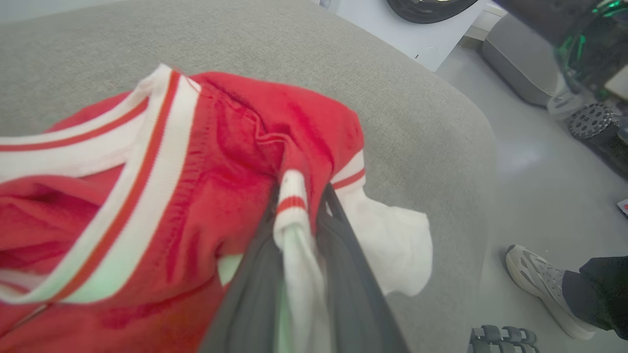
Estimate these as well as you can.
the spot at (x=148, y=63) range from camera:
19.6 centimetres
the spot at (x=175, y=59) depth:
20.9 centimetres
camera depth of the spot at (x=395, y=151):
23.1 centimetres
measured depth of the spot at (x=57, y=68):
16.8 centimetres
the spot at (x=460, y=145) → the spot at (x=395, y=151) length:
10.4 centimetres
